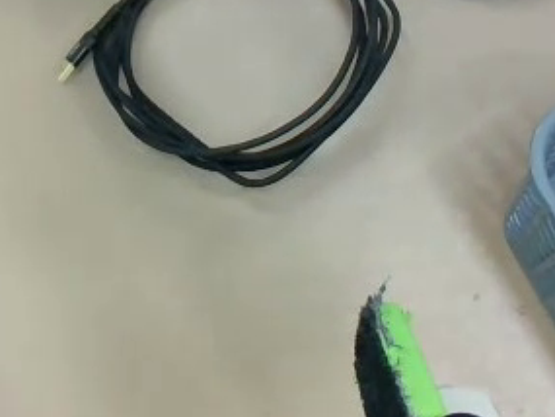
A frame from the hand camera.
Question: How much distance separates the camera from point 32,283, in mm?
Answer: 399 millimeters

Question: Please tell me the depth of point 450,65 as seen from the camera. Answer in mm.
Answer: 391 millimeters

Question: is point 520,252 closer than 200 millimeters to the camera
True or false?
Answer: false

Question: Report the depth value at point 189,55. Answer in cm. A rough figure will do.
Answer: 41 centimeters

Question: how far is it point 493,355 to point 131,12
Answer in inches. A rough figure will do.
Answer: 11 inches

